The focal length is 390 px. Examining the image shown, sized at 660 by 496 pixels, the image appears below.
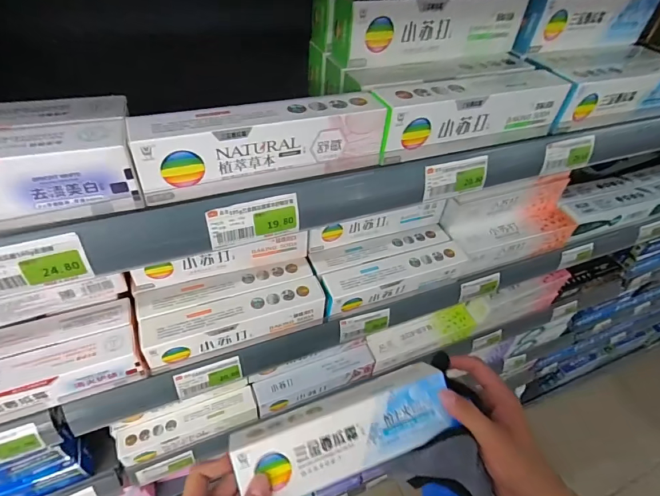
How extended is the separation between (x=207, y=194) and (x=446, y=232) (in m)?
0.40

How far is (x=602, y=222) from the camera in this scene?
0.70 metres

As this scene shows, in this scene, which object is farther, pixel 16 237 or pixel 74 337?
pixel 74 337

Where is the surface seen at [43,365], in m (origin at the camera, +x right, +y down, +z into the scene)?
(-0.305, 0.124, 0.415)

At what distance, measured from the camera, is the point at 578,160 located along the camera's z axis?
19.20 inches

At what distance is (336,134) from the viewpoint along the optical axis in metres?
0.34

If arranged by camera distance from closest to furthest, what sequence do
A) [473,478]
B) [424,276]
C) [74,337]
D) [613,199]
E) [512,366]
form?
[473,478]
[74,337]
[424,276]
[613,199]
[512,366]

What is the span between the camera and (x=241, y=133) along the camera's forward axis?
30.5 cm

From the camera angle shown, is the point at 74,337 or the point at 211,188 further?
the point at 74,337

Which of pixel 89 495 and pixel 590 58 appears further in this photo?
pixel 89 495

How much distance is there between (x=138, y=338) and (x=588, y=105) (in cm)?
57.4

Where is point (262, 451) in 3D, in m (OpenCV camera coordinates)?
(-0.059, 0.179, 0.344)

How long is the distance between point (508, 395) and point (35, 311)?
0.53 meters

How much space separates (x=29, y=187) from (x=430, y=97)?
0.33 metres

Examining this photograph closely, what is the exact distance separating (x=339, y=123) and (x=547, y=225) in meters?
0.48

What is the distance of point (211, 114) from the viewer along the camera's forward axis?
311 mm

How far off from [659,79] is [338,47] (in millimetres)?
392

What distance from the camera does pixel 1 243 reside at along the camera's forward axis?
28.5cm

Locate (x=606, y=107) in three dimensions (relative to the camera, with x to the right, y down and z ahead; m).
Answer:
(0.326, -0.166, 0.461)

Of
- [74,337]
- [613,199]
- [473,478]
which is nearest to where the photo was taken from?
[473,478]

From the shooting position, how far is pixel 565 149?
0.46m

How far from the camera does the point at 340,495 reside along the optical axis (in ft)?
3.96

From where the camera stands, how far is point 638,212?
74.4 centimetres
